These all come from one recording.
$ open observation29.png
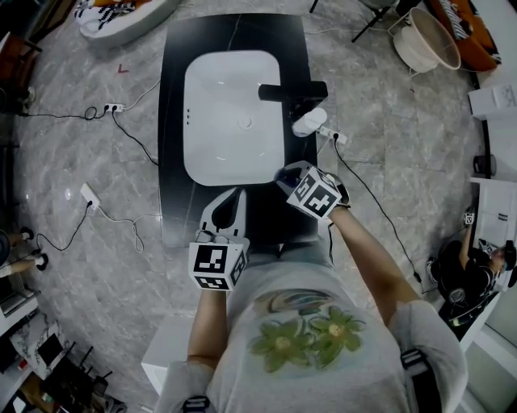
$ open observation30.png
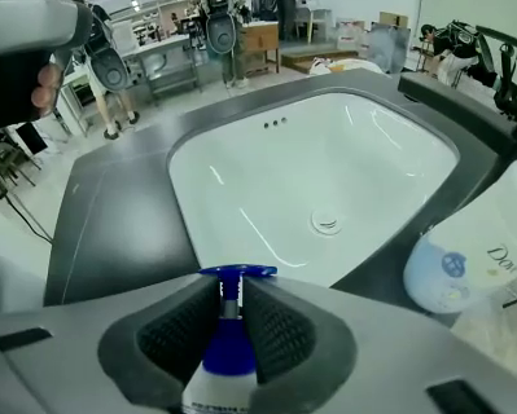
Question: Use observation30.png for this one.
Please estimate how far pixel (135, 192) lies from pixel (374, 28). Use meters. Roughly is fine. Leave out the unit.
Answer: 4.3

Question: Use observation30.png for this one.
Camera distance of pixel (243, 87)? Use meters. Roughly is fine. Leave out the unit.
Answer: 2.4

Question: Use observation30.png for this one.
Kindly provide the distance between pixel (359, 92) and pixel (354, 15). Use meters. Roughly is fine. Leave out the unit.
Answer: 4.4

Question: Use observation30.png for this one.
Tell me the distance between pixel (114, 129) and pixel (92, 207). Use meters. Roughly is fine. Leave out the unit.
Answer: 2.3

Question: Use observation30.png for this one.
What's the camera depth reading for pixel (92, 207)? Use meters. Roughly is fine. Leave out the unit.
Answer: 0.2

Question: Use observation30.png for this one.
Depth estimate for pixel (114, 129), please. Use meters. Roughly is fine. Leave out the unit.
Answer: 1.8

